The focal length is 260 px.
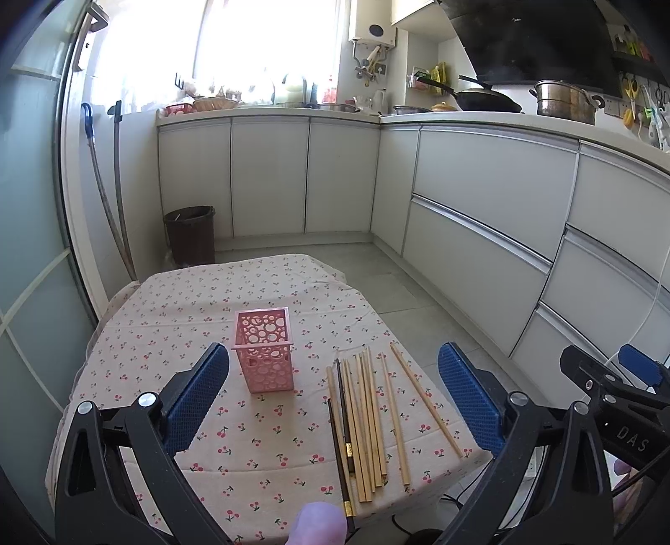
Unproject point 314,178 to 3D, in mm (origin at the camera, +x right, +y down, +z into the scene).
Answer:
(-112, -508, 1308)

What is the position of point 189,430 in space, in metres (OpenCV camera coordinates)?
(-0.051, 0.055, 0.068)

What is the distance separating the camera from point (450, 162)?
819 mm

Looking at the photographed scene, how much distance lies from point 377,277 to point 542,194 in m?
0.842

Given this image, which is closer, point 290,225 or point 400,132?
point 400,132

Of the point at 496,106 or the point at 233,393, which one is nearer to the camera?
the point at 233,393

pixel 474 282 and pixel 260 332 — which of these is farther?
pixel 474 282

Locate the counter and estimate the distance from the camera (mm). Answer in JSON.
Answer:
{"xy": [176, 319], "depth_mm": 455}

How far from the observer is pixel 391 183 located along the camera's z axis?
125.8cm

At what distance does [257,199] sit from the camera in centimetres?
127.6

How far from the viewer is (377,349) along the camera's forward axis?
0.440 m

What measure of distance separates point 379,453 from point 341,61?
2124mm

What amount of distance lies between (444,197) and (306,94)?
119.2 cm

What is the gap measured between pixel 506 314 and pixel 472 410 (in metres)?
0.749

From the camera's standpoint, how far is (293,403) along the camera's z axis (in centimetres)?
32.9

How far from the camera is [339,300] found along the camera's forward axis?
569 mm

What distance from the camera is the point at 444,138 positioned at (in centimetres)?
82.5

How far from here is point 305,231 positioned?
4.747 feet

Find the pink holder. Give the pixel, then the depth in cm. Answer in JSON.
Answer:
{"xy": [265, 349], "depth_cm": 30.0}
